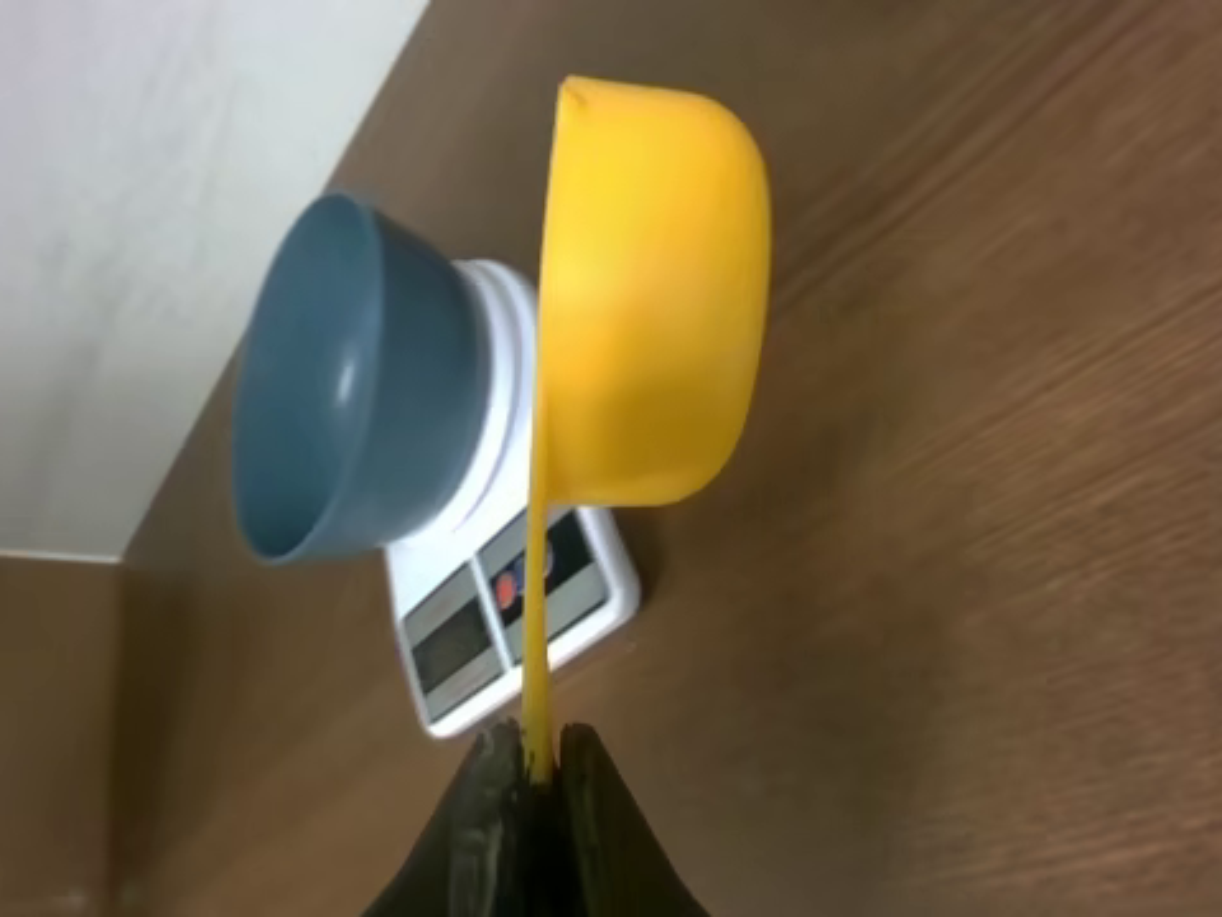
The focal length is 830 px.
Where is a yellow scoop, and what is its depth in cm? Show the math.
Location: (655, 250)
Endpoints: (635, 503), (669, 92)
Size in pixels = sqrt((669 - 635)^2 + (503 - 92)^2) = 412 px
Real size ≈ 5.6 cm
Depth = focal length * real size / size in pixels = 830 * 5.6 / 412 = 11.3 cm
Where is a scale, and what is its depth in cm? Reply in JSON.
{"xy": [459, 571], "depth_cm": 39.0}
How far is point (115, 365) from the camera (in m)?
0.82
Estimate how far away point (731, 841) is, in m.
0.27
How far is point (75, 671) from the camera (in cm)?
100.1
